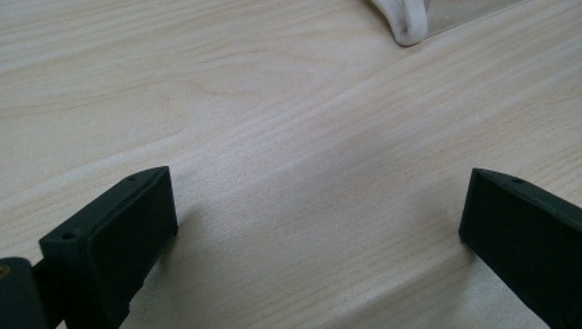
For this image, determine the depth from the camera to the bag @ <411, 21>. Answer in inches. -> Roughly 5.4 inches.
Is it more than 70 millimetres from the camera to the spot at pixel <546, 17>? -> yes
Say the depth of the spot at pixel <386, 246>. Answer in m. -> That's 0.099 metres.
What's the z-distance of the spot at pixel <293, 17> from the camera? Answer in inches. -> Depth: 5.7 inches.
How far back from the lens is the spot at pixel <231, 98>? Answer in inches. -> Looks like 4.9 inches.
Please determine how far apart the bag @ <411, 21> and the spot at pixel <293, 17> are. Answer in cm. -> Approximately 5.5 centimetres.
